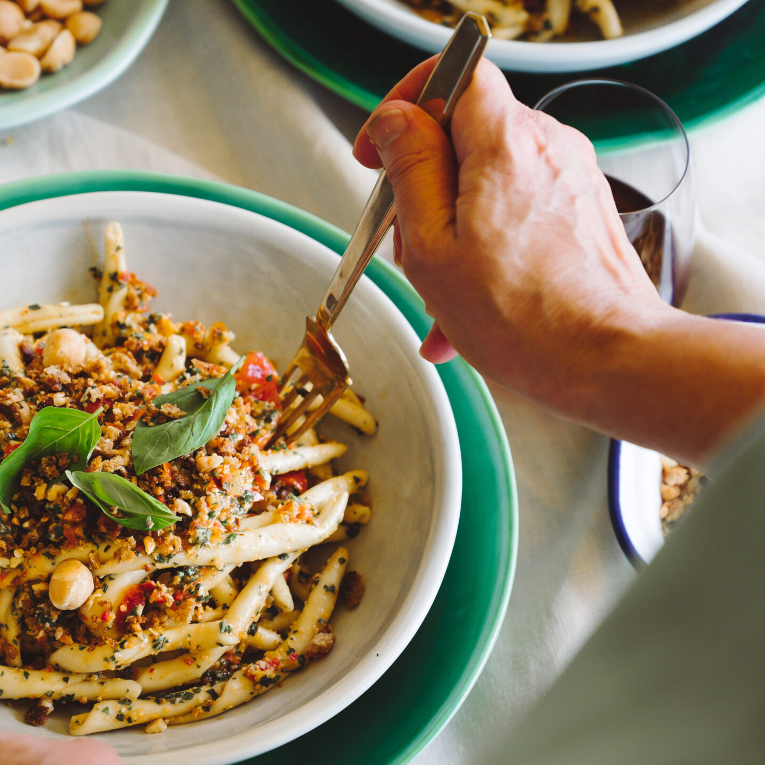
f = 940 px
camera range to the silver fork = 31.4cm.
camera range to the fork tines = 35.4cm.
camera range to the fork handle = 31.0cm.
camera range to the surface at (x=185, y=140) = 45.3cm.
camera range to the surface at (x=226, y=7) = 45.7cm.
